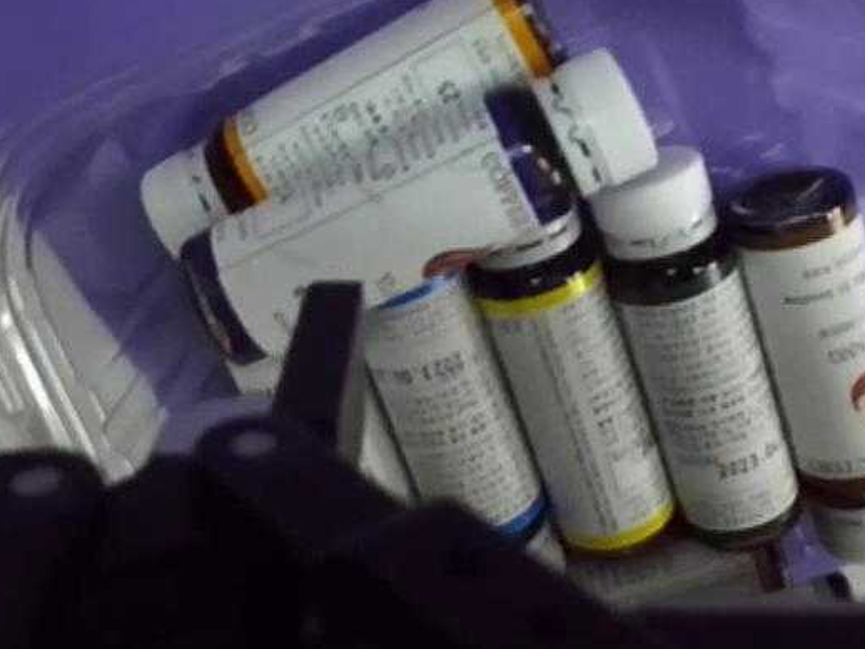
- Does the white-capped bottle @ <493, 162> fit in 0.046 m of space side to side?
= yep
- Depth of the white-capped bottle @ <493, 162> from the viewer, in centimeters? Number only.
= 19.4
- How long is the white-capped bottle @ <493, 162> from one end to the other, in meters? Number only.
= 0.081
